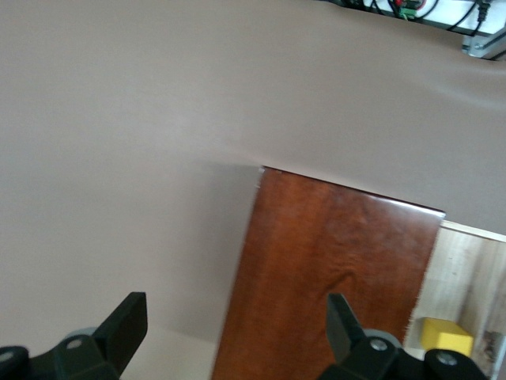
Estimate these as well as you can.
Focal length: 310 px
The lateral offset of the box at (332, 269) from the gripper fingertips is 11.8 cm right.
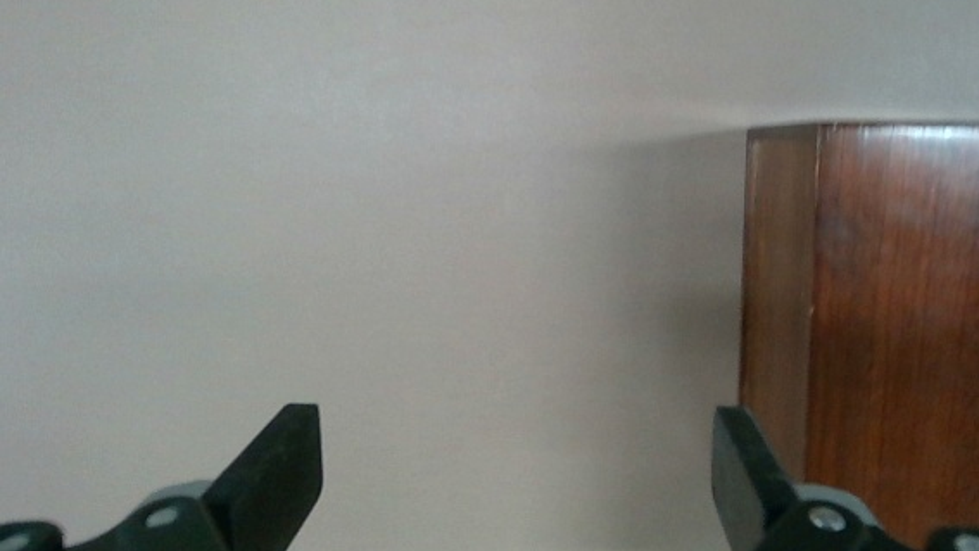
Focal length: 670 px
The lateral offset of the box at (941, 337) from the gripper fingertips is 23.8 cm right.
